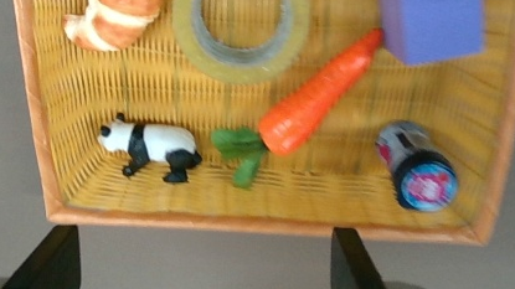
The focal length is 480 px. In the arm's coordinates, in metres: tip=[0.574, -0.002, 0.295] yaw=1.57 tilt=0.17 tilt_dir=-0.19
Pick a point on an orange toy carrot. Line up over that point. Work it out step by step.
Orange toy carrot: pixel (295, 117)
Spot straight below the gripper: (231, 80)
Gap right in the image ≈ 0.054 m
Gap up in the image ≈ -0.036 m
Image right, in the arm's axes = (cos(yaw), sin(yaw)) = (cos(1.57), sin(1.57)) = (0.001, 1.000)
Image up, in the arm's axes = (-sin(yaw), cos(yaw)) = (-1.000, 0.001)
Move = gap right · image right + gap up · image up = 0.054 · (0.001, 1.000) + (-0.036) · (-1.000, 0.001) = (0.036, 0.054) m
Target = tip + move = (0.574, -0.002) + (0.036, 0.054) = (0.610, 0.052) m
Distance to move = √(0.036² + 0.054²) = 0.065 m
Already lined up (within 0.02 m)? 0.065 ≥ 0.02, so no
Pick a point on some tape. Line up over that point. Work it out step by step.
Tape: pixel (226, 63)
Spot straight below the gripper: (231, 80)
Gap right in the image ≈ -0.004 m
Gap up in the image ≈ 0.014 m
Image right, in the arm's axes = (cos(yaw), sin(yaw)) = (cos(1.57), sin(1.57)) = (0.001, 1.000)
Image up, in the arm's axes = (-sin(yaw), cos(yaw)) = (-1.000, 0.001)
Move = gap right · image right + gap up · image up = -0.004 · (0.001, 1.000) + 0.014 · (-1.000, 0.001) = (-0.014, -0.004) m
Target = tip + move = (0.574, -0.002) + (-0.014, -0.004) = (0.560, -0.006) m
Distance to move = √((-0.014)² + (-0.004)²) = 0.015 m
Already lined up (within 0.02 m)? 0.015 < 0.02, so yes
